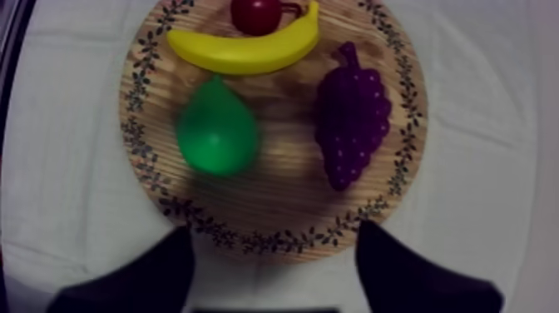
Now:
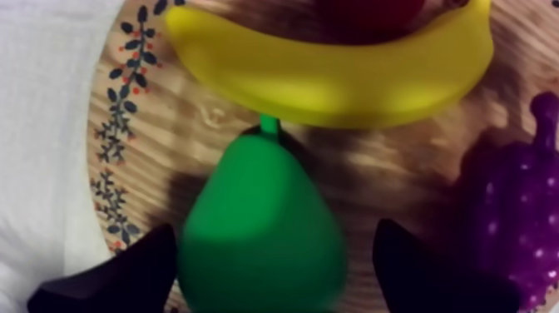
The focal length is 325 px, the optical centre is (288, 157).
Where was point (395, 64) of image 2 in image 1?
[271, 42]
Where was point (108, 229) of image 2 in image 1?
[132, 152]
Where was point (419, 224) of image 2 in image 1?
[302, 124]
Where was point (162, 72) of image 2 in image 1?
[163, 62]
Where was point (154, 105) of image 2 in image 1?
[159, 78]
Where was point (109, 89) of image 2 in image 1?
[133, 73]
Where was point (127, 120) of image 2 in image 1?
[144, 88]
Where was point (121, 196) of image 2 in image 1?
[141, 129]
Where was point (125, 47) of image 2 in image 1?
[141, 51]
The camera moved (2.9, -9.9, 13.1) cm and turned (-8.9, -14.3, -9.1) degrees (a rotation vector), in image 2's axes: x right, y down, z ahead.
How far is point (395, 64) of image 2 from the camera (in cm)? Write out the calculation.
In image 1: (271, 42)
Lens distortion: too large to triangulate
Depth by eye ~ 10.2 cm
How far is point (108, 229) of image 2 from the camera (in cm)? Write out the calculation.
In image 1: (132, 152)
Lens distortion: too large to triangulate
Depth by eye ~ 14.5 cm
